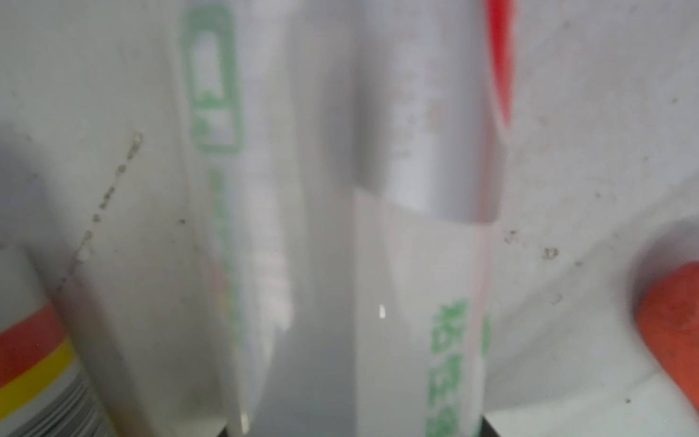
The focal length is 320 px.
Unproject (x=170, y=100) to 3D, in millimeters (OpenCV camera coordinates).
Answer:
(-42, -26, 76)

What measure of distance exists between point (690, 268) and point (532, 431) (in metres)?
0.06

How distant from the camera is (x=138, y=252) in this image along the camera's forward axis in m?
0.09

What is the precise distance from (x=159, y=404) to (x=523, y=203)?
12.0cm

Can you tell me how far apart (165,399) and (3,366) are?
1.62 inches

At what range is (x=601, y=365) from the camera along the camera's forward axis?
90mm

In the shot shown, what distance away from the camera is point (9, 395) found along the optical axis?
0.226 feet

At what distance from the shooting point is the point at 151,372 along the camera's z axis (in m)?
0.10

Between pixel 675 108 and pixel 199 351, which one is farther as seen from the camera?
pixel 199 351

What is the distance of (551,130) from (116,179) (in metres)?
0.11

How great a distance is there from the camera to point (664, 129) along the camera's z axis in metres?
0.07

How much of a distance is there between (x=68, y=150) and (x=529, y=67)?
11.1 centimetres

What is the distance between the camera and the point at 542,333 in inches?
3.50

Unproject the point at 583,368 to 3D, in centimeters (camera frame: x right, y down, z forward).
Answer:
(6.8, 4.1, 9.1)

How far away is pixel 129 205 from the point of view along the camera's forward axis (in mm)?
82

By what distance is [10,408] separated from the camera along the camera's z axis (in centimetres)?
6.9

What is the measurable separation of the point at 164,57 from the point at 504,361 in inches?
4.54

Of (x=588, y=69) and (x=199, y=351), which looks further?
(x=199, y=351)

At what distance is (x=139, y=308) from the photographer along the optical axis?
0.296 feet

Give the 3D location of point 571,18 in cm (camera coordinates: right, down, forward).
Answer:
(4.9, -4.1, 7.0)
